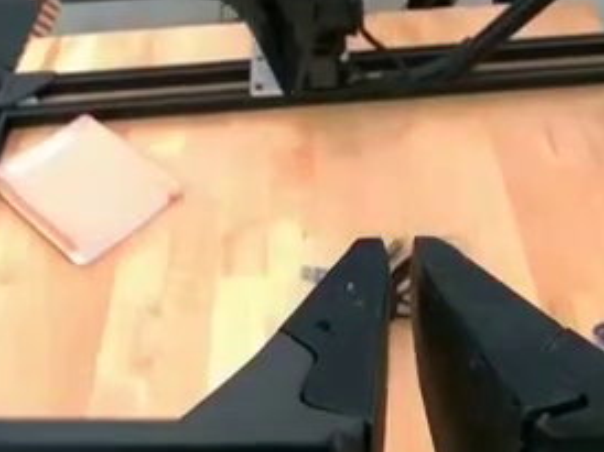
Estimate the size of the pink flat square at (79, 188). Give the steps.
Real size ≈ 13.3 cm
Opposite edges: (37, 231), (126, 142)
Size in pixels = √((126 − 37)² + (231 − 142)²) = 126 px
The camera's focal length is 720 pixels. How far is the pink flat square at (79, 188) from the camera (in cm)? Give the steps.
Distance from the camera = focal length × real size / size in pixels = 720 × 13.3 / 126 = 76.0 cm
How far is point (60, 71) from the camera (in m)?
0.899
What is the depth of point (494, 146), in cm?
76.1
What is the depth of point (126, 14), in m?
2.530
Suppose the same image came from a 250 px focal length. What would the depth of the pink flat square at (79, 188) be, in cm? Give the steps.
Distance from the camera = focal length × real size / size in pixels = 250 × 13.3 / 126 = 26.4 cm
